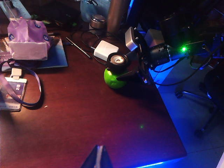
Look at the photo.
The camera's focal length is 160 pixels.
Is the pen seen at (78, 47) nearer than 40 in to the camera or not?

yes

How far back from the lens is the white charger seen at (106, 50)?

24.0 in

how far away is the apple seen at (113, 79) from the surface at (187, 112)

53.5 in

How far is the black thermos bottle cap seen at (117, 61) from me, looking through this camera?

18.4 in

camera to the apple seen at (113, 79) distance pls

19.4 in

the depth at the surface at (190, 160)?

50.8 in

